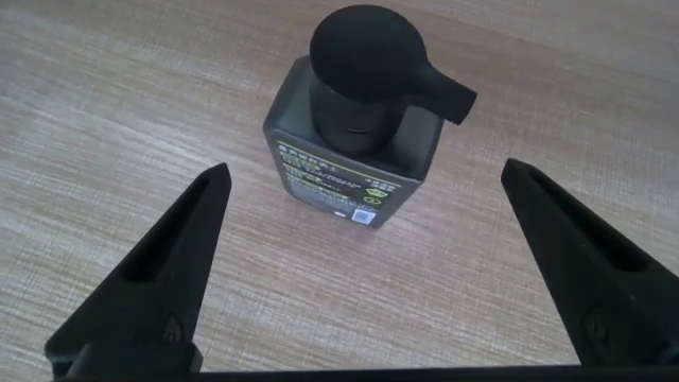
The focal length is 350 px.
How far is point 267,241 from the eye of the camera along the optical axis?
199 mm

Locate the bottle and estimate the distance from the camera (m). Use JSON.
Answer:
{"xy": [355, 121], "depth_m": 0.096}

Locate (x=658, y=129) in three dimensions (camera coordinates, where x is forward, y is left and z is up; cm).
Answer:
(23.8, -22.3, 4.1)

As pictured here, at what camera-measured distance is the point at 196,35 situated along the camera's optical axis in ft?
0.78

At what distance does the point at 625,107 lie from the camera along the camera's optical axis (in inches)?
9.48

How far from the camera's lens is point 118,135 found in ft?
0.70

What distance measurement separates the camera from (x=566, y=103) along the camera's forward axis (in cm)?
23.7

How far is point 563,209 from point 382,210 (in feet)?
0.26

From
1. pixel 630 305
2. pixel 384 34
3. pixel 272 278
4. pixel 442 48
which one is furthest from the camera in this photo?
pixel 442 48

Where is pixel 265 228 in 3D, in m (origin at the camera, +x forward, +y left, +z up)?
(0.201, 0.043, -0.023)

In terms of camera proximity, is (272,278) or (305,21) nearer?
(272,278)

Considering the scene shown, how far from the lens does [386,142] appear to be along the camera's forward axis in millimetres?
113

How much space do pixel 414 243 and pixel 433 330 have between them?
0.05m

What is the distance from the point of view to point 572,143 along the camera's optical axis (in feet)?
0.75

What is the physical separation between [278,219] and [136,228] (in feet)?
0.27

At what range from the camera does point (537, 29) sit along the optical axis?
25.5 cm

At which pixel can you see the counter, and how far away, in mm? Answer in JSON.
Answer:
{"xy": [126, 96], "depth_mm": 221}

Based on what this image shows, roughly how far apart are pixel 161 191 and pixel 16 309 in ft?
0.32
